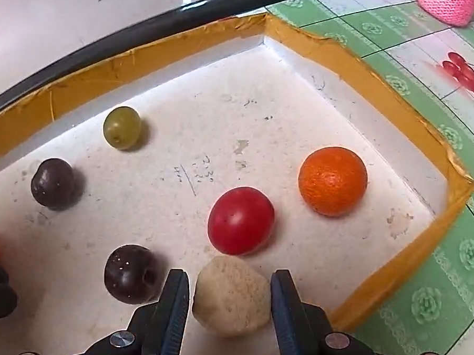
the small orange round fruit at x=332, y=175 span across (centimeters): 3.3
